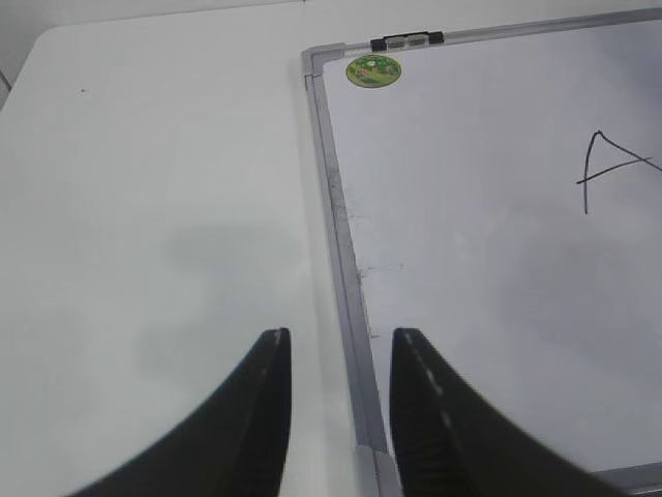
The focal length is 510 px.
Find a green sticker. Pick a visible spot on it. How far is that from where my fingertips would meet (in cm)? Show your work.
Where the fingertips would meet: pixel (343, 381), depth ~ 12.0 cm
Green sticker: pixel (373, 70), depth ~ 51.4 cm
Ahead = object depth - fingertip depth = 51.4 - 12.0 = 39.4 cm
Right of the fingertips ~ 4.0 cm
Down from the fingertips ~ -19.7 cm
Straight-line distance = sqrt(ahead**2 + right**2 + down**2) = sqrt(39.4**2 + 4.0**2 + (-19.7)**2) = 44.2 cm
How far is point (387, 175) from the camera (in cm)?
42.3
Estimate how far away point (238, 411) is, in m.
0.08
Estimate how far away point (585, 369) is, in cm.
31.2
